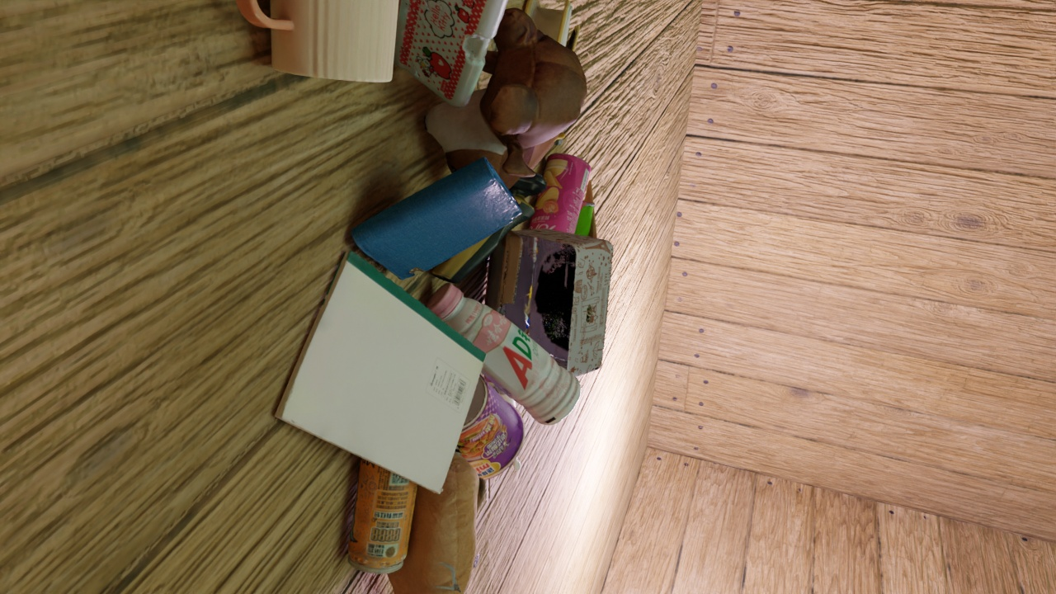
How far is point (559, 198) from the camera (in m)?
1.08
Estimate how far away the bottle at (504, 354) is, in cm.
83.7
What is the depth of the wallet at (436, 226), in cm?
67.1
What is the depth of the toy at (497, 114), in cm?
72.0
